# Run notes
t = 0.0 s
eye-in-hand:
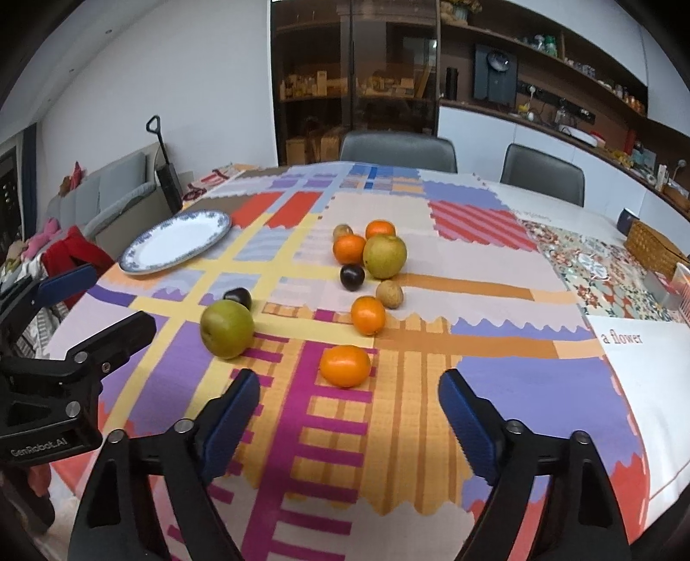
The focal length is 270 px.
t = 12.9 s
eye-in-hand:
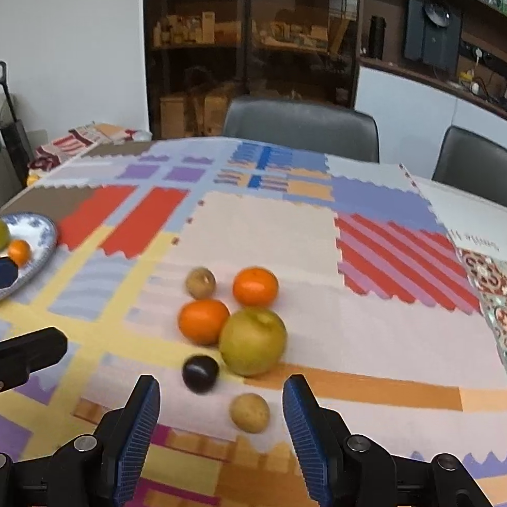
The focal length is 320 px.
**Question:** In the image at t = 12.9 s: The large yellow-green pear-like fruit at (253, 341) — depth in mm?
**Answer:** 207

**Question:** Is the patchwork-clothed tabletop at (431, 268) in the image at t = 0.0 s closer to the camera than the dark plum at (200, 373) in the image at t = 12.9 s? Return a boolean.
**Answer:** false

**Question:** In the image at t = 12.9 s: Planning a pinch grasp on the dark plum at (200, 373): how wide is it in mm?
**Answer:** 25

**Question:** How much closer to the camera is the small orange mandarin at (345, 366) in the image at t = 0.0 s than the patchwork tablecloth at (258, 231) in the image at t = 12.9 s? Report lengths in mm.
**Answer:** 193

